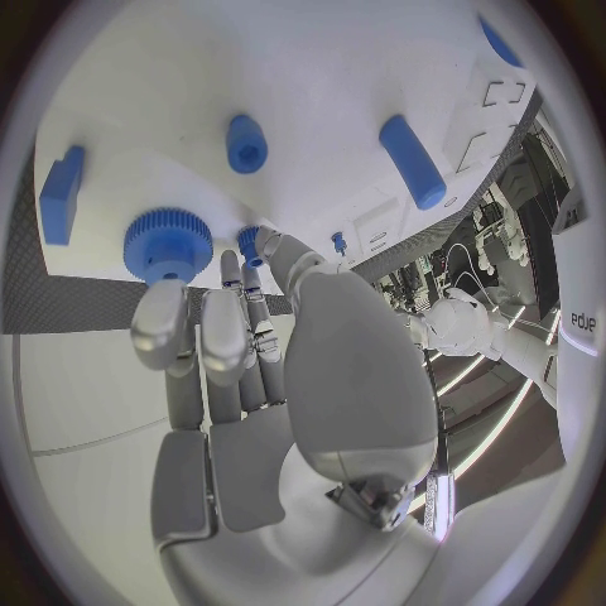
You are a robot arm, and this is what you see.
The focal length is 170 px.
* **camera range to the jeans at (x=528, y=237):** no jeans in this image
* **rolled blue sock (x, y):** not in frame
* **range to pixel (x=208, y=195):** 0.082 m
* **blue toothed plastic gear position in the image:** (x=164, y=243)
